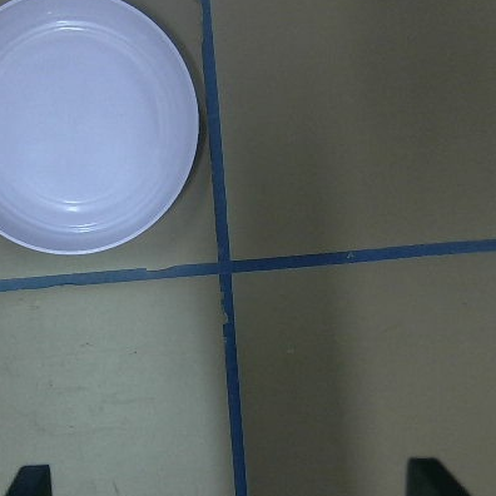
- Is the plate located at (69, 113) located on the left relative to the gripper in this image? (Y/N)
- Y.
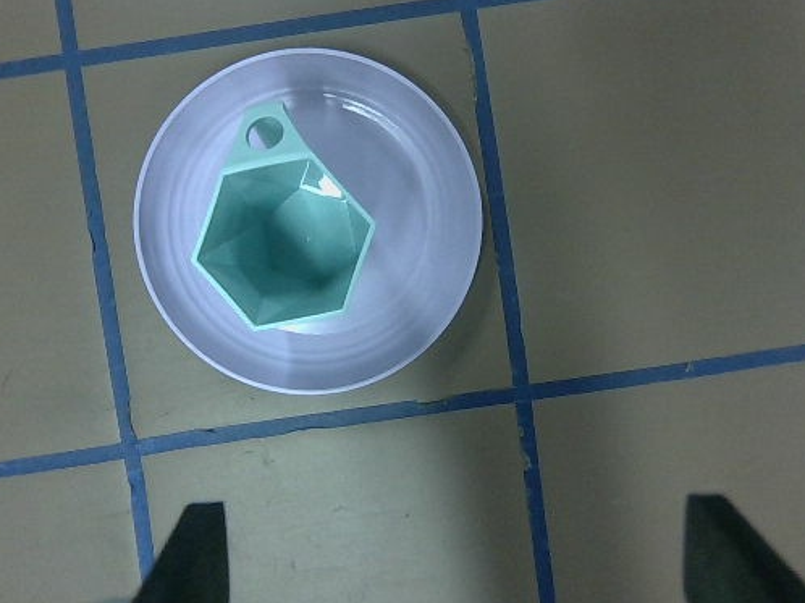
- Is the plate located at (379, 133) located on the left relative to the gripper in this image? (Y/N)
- Y.
